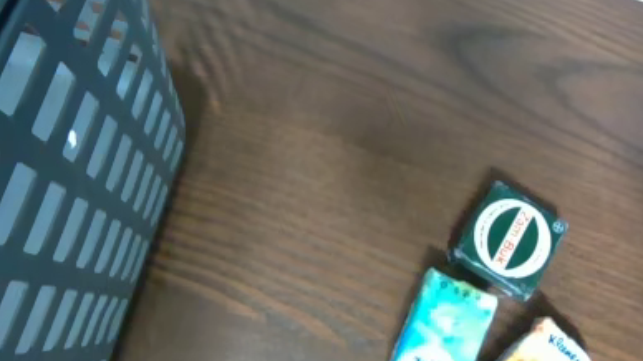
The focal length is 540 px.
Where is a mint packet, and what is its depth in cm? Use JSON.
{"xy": [453, 310], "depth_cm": 35.8}
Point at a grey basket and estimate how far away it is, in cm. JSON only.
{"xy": [22, 121], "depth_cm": 16.2}
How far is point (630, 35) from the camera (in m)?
0.457
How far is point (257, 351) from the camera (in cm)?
36.9
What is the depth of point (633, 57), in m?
0.453
